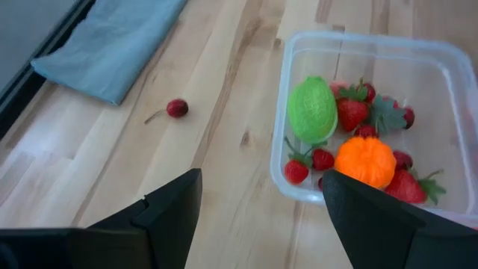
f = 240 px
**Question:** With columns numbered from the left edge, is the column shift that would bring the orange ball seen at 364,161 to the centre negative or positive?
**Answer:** Negative.

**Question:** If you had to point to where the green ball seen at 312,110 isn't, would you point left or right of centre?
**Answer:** Left.

